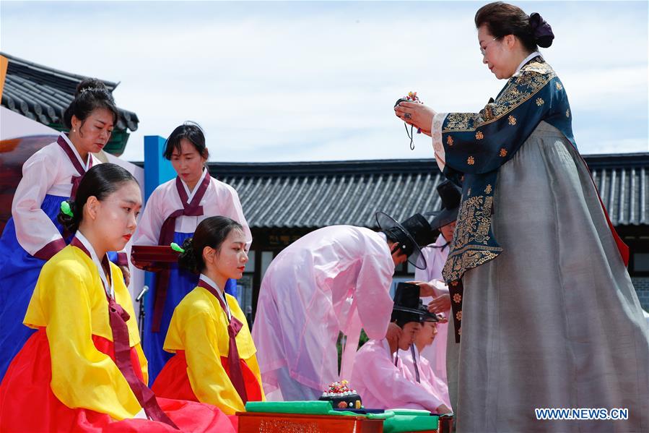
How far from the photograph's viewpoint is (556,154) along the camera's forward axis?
3.35m

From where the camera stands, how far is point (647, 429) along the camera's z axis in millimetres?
3074

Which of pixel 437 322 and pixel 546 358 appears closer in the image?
pixel 546 358

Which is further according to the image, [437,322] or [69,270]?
[437,322]

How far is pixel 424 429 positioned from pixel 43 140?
3671 mm

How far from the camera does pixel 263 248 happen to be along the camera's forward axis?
14984 millimetres

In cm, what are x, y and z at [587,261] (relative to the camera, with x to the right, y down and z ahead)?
(103, 18, 320)

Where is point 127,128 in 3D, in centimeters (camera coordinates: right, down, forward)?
(-200, -89, 824)

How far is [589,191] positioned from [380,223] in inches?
96.5

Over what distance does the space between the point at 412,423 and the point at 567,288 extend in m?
0.83

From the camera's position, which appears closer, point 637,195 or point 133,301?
point 133,301

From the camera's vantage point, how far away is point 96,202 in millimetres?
3158

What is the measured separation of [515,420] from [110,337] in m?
1.57

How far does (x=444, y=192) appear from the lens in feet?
18.7

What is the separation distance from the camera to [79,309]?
2.86 m

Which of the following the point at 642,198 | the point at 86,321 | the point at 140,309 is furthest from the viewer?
the point at 642,198

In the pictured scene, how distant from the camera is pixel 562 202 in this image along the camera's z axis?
10.8 ft

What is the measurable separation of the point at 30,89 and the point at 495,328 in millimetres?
7241

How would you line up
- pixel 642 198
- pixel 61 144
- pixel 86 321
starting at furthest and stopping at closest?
pixel 642 198 → pixel 61 144 → pixel 86 321

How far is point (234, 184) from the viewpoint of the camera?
1716 centimetres

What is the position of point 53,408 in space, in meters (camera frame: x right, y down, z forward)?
(-0.93, 0.65, 2.78)

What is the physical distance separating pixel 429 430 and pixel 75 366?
148cm

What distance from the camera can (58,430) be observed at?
2.75 meters
